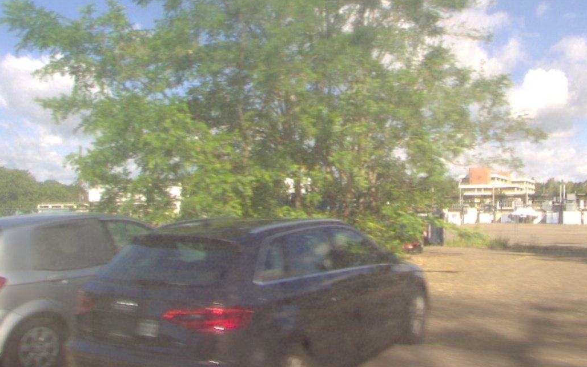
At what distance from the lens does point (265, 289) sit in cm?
389

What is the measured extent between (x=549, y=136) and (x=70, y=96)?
422 inches

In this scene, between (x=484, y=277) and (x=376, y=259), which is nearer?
(x=376, y=259)

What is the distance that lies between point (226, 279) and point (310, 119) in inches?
229

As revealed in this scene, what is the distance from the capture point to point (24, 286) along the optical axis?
5150 millimetres

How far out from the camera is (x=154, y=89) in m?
11.0

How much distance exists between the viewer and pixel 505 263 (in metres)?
13.9

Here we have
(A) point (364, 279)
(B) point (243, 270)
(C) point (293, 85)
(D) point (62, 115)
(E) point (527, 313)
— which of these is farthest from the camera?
(C) point (293, 85)

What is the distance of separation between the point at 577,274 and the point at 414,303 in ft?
23.8

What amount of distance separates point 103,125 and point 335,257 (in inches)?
214

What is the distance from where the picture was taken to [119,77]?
33.4ft

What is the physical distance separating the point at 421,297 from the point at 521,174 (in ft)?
33.2

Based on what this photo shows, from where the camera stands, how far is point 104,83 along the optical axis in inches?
413

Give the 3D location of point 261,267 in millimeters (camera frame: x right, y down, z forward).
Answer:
(-220, 566, 3910)

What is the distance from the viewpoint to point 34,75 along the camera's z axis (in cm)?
937

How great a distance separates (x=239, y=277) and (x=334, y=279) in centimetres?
104

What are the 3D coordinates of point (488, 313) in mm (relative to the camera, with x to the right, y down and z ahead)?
(2677, 1708, 7535)

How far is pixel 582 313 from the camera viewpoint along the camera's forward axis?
754cm

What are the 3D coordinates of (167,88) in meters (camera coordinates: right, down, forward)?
(-2.15, -1.55, 9.78)

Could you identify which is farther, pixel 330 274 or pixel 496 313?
pixel 496 313

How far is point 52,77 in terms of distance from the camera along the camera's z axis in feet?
32.4

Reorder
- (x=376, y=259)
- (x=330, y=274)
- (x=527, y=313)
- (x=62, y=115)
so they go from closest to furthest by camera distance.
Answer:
1. (x=330, y=274)
2. (x=376, y=259)
3. (x=527, y=313)
4. (x=62, y=115)
